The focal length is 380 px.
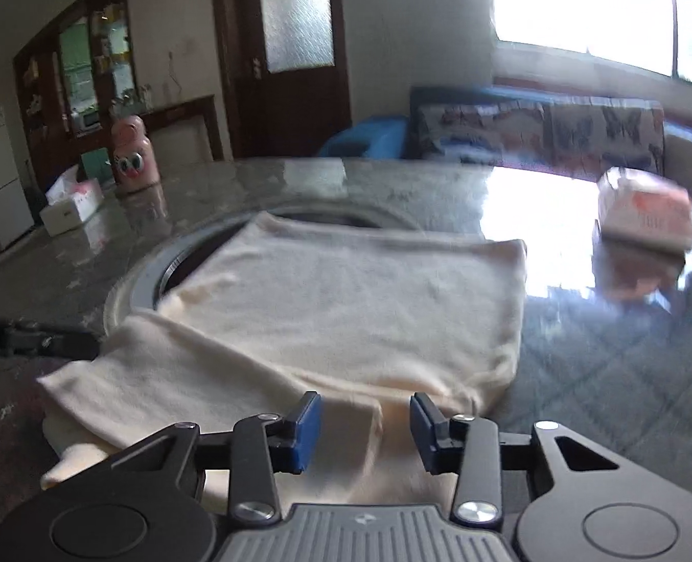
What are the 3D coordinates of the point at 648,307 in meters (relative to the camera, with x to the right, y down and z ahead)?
(0.249, 0.017, 0.240)

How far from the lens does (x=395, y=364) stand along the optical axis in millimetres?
215

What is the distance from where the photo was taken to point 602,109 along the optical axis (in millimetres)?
1325

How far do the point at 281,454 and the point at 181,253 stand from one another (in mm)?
356

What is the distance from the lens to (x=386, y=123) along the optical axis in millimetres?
1627

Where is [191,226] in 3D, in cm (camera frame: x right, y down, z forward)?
(-19.8, -7.3, 45.9)

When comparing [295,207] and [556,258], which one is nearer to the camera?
[556,258]

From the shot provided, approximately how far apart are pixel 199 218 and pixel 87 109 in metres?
4.679

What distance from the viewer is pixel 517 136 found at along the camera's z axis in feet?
5.023

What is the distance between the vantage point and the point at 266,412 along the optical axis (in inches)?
7.23

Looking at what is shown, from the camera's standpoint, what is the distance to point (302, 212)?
1.478 feet

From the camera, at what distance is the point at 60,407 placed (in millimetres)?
189

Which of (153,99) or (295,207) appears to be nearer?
(295,207)

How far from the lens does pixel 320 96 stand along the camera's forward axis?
7.087 ft

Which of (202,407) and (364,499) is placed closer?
(364,499)

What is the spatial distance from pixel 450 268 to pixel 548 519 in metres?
0.265

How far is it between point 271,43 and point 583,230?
2.516m

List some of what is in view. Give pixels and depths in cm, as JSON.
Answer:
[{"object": "cream garment", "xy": [344, 302], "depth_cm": 27.7}]
